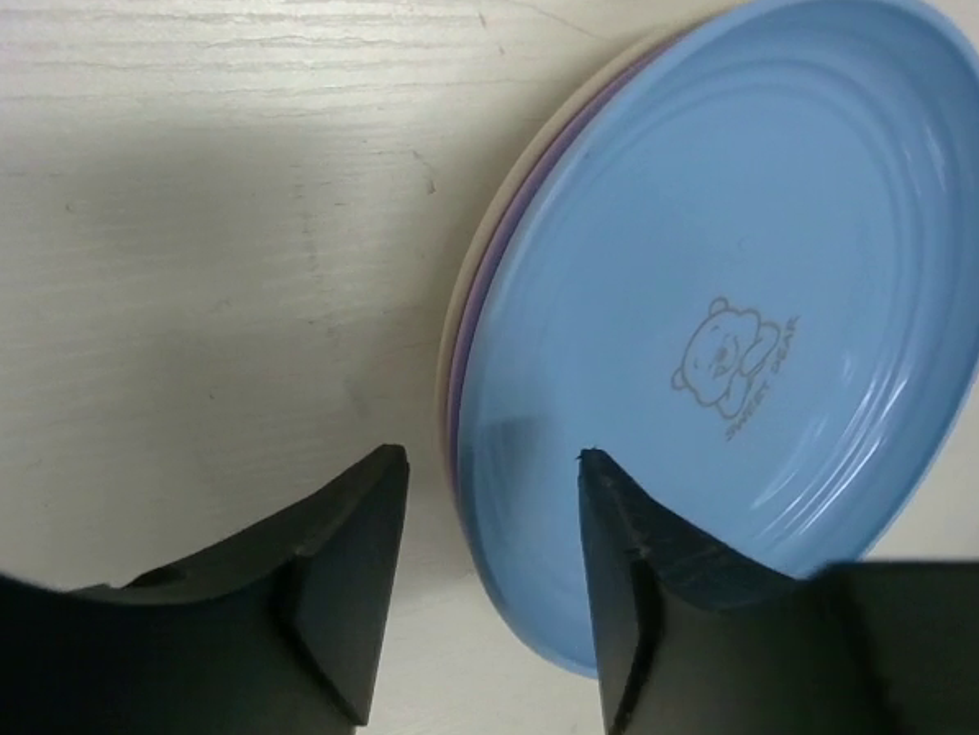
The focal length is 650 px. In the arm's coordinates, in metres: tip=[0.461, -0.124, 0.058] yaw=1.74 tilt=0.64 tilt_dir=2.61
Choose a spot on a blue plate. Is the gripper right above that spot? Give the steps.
Blue plate: pixel (771, 286)
Where the gripper would land: (480, 452)
Error right in the picture ≈ 0.103 m
Error up in the picture ≈ 0.025 m
Picture right, in the arm's axes = (cos(yaw), sin(yaw)) = (cos(1.74), sin(1.74)) = (-0.168, 0.986)
Picture up, in the arm's axes = (-sin(yaw), cos(yaw)) = (-0.986, -0.168)
Move = error right × picture right + error up × picture up = 0.103 × (-0.168, 0.986) + 0.025 × (-0.986, -0.168) = (-0.042, 0.097) m
New position = tip + move = (0.461, -0.124) + (-0.042, 0.097) = (0.419, -0.027) m
Length of the move = √((-0.042)² + 0.097²) = 0.106 m
Lined up (within 0.02 m)? 0.106 ≥ 0.02, so no
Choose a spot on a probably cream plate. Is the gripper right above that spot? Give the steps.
Probably cream plate: pixel (451, 327)
Where the gripper would land: (480, 452)
Error right in the picture ≈ -0.001 m
Error up in the picture ≈ 0.028 m
Picture right, in the arm's axes = (cos(yaw), sin(yaw)) = (cos(1.74), sin(1.74)) = (-0.168, 0.986)
Picture up, in the arm's axes = (-sin(yaw), cos(yaw)) = (-0.986, -0.168)
Move = error right × picture right + error up × picture up = -0.001 × (-0.168, 0.986) + 0.028 × (-0.986, -0.168) = (-0.027, -0.006) m
New position = tip + move = (0.461, -0.124) + (-0.027, -0.006) = (0.434, -0.130) m
Length of the move = √((-0.027)² + (-0.006)²) = 0.028 m
Lined up (within 0.02 m)? 0.028 ≥ 0.02, so no
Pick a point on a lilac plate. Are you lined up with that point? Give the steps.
Lilac plate: pixel (484, 281)
Where the gripper would land: (480, 452)
Error right in the picture ≈ 0.002 m
Error up in the picture ≈ 0.041 m
Picture right, in the arm's axes = (cos(yaw), sin(yaw)) = (cos(1.74), sin(1.74)) = (-0.168, 0.986)
Picture up, in the arm's axes = (-sin(yaw), cos(yaw)) = (-0.986, -0.168)
Move = error right × picture right + error up × picture up = 0.002 × (-0.168, 0.986) + 0.041 × (-0.986, -0.168) = (-0.041, -0.005) m
New position = tip + move = (0.461, -0.124) + (-0.041, -0.005) = (0.420, -0.129) m
Length of the move = √((-0.041)² + (-0.005)²) = 0.041 m
Lined up (within 0.02 m)? 0.041 ≥ 0.02, so no
